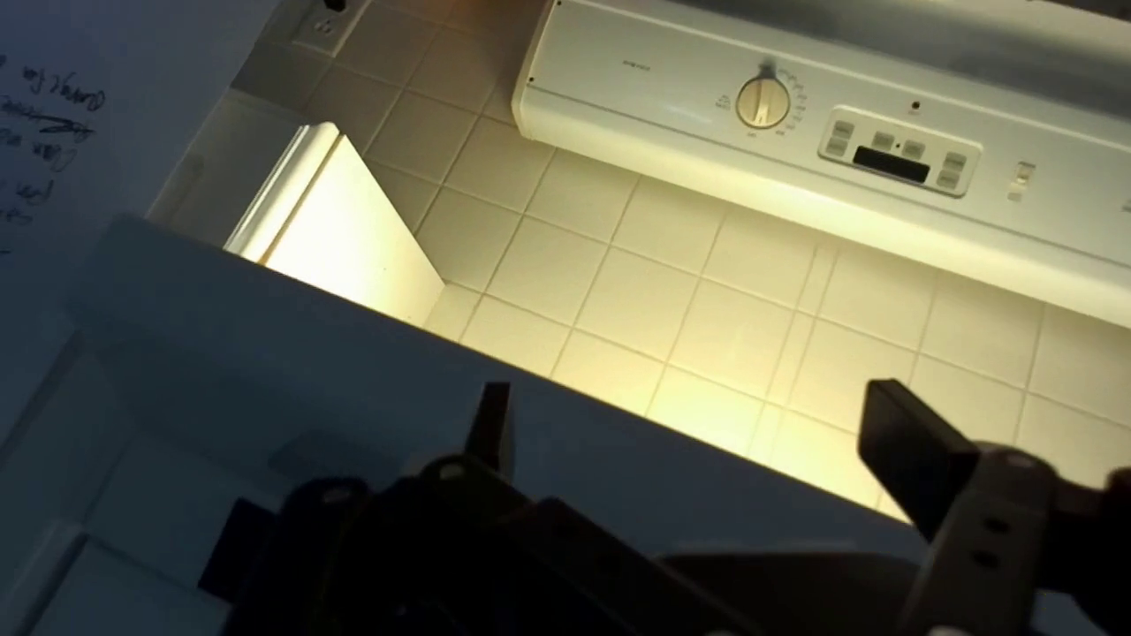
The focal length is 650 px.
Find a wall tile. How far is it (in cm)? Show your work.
Location: (637, 327)
Opposite edges: (593, 285), (682, 321)
Size in pixels = √((682 - 593)² + (321 - 285)²) = 96 px
Physical size ≈ 11.6 cm
Depth = focal length · physical size / size in pixels = 650 · 11.6 / 96 = 78.5 cm
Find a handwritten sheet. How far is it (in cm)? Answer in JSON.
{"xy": [49, 167], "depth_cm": 43.9}
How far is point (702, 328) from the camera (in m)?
0.771
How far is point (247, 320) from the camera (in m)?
0.237
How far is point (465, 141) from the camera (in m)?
0.850
